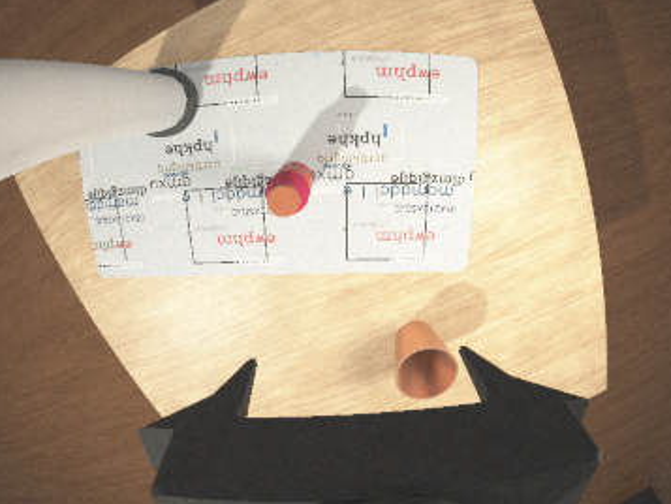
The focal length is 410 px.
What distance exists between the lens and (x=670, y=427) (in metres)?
1.708

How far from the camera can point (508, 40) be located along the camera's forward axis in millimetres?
448

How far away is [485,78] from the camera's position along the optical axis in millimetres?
466

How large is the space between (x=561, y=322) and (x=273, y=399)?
48.9 cm

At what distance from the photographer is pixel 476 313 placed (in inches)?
22.64

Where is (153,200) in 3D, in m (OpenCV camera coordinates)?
(-0.247, -0.073, 0.510)

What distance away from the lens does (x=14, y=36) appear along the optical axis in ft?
3.353

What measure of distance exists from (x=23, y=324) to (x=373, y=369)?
1663 millimetres

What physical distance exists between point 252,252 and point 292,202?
182mm

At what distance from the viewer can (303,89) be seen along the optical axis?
1.539 ft

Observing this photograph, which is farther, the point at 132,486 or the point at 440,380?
the point at 132,486

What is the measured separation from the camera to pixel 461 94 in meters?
0.472

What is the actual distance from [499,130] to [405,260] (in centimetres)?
21.7

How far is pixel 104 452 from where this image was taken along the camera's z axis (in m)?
1.658

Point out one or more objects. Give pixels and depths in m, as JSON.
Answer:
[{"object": "cup", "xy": [423, 365], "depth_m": 0.569}, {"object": "bottle", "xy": [286, 194], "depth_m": 0.374}]

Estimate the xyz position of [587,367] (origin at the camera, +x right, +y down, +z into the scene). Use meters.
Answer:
(0.461, 0.202, 0.617)
